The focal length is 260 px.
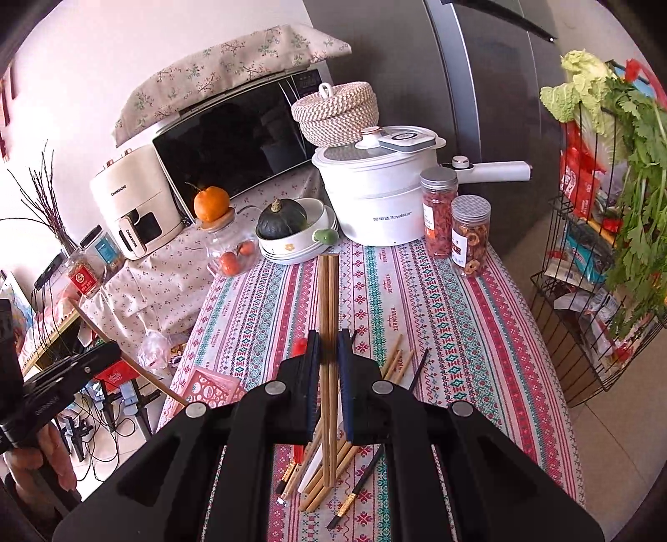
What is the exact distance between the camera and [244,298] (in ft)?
1.605

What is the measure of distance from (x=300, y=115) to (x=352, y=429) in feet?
1.583

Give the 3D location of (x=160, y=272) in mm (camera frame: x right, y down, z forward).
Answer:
(-486, -9, 627)

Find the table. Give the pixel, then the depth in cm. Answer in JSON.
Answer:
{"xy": [480, 334], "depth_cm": 29.5}

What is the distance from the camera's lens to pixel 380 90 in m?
0.602

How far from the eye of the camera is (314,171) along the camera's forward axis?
698mm

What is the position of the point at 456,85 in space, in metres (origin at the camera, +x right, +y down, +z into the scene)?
(0.274, -0.409, 0.387)

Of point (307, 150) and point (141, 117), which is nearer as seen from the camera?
point (141, 117)

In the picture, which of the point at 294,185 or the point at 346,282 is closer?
the point at 346,282

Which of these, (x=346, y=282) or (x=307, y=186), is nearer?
(x=346, y=282)

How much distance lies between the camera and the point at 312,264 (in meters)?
0.507

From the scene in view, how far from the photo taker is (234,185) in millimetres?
593

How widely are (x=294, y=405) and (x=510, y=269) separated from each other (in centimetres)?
86.4

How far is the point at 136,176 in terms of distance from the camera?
501 millimetres

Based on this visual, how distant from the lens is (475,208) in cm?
30.2

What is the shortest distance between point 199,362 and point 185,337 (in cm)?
39.8

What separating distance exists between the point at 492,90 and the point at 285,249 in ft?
1.924

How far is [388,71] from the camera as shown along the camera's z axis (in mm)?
522
